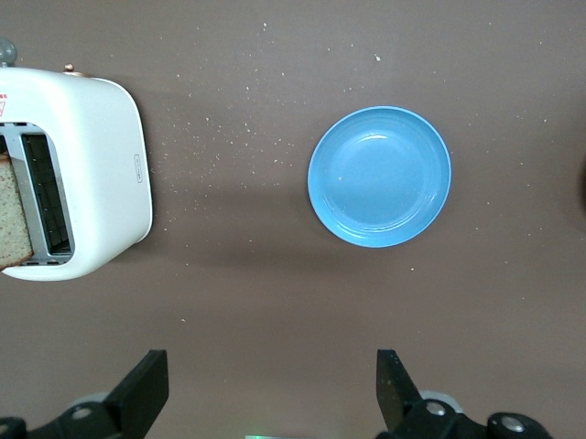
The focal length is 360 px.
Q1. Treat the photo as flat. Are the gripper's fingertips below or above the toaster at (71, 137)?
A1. The gripper's fingertips appear below the toaster at (71, 137) in the photo.

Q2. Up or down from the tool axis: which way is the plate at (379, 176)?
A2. In gripper coordinates, pointing straight at the plate at (379, 176) requires the gripper to move up.

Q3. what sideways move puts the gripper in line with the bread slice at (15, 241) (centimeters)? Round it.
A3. Just about 28 cm to the left.

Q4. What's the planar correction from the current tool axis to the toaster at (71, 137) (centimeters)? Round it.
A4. Go 21 cm to the left and 13 cm up.

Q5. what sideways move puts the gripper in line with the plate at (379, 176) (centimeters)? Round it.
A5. Just about 13 cm to the right.

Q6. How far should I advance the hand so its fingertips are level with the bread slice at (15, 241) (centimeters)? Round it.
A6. That'd be 20 cm.

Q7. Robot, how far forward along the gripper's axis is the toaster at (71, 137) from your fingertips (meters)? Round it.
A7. The toaster at (71, 137): 0.20 m.

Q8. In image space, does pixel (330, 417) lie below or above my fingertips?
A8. In the photo, pixel (330, 417) is below the fingertips.

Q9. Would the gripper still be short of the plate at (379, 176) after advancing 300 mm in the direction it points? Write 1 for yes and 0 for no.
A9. 1

